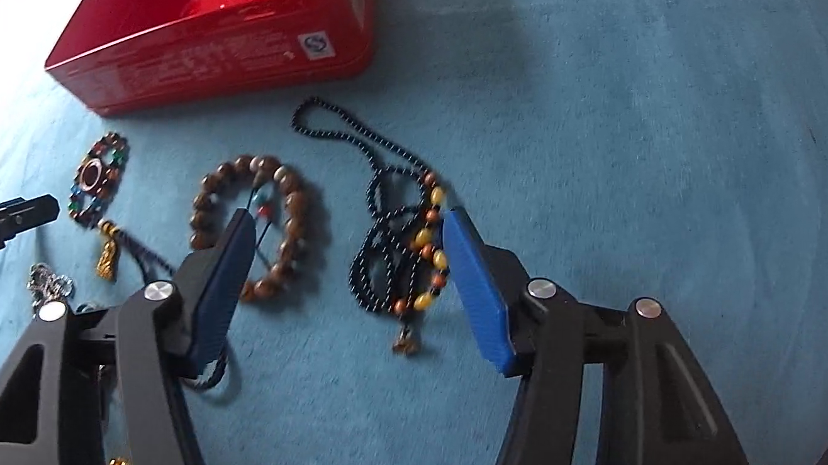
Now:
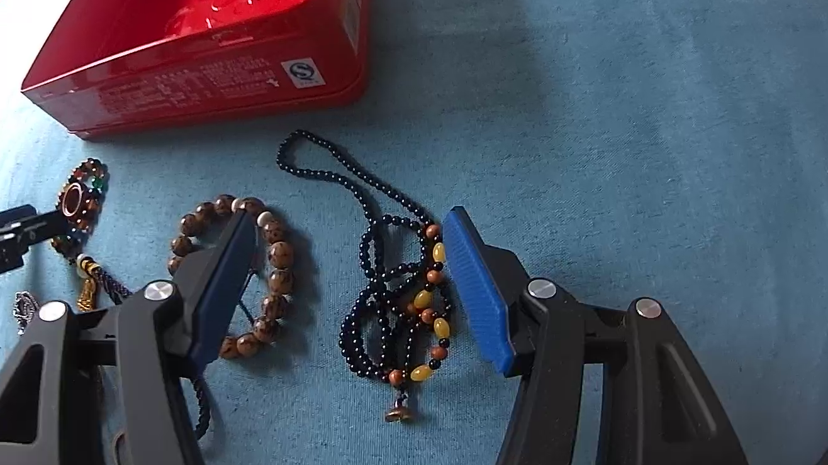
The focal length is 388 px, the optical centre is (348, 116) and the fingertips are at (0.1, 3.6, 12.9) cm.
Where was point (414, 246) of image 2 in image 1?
[414, 191]
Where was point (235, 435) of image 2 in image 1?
[250, 380]
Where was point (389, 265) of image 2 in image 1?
[393, 207]
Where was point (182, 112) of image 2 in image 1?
[203, 84]
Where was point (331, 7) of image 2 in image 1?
out of view
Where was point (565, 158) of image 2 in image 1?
[546, 117]
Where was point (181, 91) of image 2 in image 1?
[204, 64]
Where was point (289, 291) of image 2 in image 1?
[302, 236]
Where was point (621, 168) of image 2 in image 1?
[597, 127]
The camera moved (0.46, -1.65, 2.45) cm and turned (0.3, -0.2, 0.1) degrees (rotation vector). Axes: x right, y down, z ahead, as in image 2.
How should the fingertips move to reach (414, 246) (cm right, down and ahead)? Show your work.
Same point in image 1: (414, 191)
Lens distortion: too large to triangulate
Depth by eye ~ 14.8 cm
Right of the camera ~ 2.6 cm
Down from the camera ~ 5.2 cm
Offset = (right, down, depth) - fingertips = (2.6, 5.2, 14.8) - (0.1, 3.6, 12.9) = (2.5, 1.6, 1.9) cm
Would closing now pinch that exact spot? no
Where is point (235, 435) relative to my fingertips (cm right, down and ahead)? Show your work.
Same point in image 1: (250, 380)
Lens distortion: too large to triangulate
Depth by eye ~ 12.2 cm
Right of the camera ~ -5.0 cm
Down from the camera ~ 14.1 cm
Offset = (right, down, depth) - fingertips = (-5.0, 14.1, 12.2) - (0.1, 3.6, 12.9) = (-5.1, 10.5, -0.7) cm
Would closing now pinch that exact spot? no
